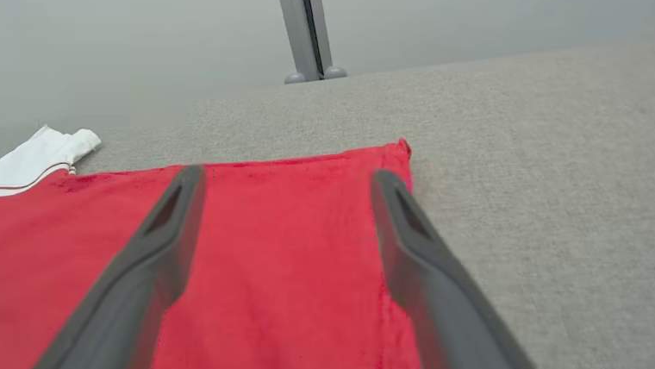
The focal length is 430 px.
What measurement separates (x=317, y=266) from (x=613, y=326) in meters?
0.132

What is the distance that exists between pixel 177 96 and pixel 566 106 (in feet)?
2.127

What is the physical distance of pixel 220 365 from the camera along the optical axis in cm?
19.2

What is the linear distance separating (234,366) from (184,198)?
0.422ft

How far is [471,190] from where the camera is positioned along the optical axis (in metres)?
0.255

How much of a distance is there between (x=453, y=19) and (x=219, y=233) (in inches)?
21.17

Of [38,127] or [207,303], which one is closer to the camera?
[207,303]

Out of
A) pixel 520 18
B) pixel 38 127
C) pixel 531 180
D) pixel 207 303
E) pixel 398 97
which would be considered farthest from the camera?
pixel 520 18

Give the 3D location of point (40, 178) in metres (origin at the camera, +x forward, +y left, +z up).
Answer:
(0.325, 0.236, 0.004)

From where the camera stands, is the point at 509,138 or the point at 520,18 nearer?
the point at 509,138

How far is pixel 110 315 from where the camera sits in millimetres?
65

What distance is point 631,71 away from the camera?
33.9 centimetres

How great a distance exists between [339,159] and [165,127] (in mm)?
194

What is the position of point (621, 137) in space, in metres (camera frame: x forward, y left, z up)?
(0.274, -0.185, 0.030)

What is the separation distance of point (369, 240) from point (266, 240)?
5.9 cm

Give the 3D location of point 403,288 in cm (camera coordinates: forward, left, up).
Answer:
(8.6, -1.5, -2.1)

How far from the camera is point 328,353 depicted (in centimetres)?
18.9

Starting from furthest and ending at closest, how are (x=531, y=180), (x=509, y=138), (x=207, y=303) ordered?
(x=509, y=138) > (x=531, y=180) > (x=207, y=303)

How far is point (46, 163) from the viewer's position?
0.352 meters

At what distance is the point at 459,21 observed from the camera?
63.7 centimetres

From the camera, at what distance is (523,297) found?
0.202 meters

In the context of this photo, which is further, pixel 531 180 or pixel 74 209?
pixel 74 209

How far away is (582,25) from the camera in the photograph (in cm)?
62.4
